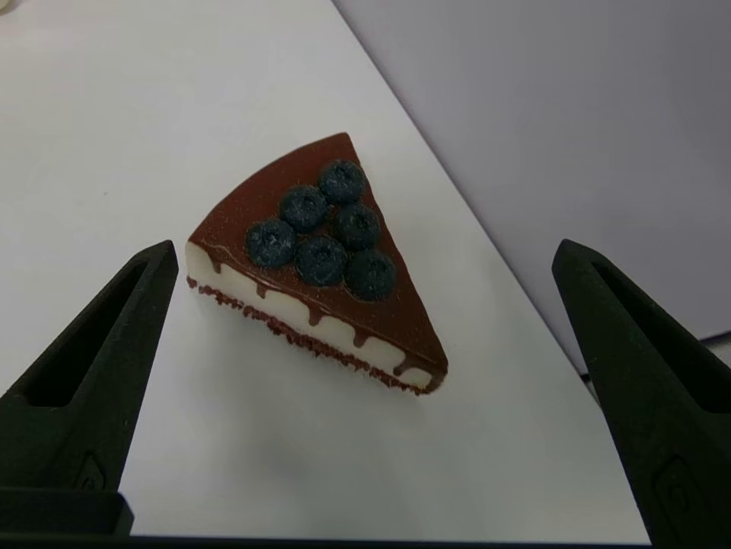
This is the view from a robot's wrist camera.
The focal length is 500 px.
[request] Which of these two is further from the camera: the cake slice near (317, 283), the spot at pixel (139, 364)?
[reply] The cake slice near (317, 283) is deeper.
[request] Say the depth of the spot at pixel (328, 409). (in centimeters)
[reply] It's roughly 19.4 centimeters from the lens.
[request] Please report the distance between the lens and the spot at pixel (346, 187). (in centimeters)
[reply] Maybe 16.0 centimeters.
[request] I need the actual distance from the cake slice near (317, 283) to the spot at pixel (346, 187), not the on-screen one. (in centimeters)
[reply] About 3.3 centimeters.
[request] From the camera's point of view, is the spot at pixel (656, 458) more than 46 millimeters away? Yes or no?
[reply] Yes
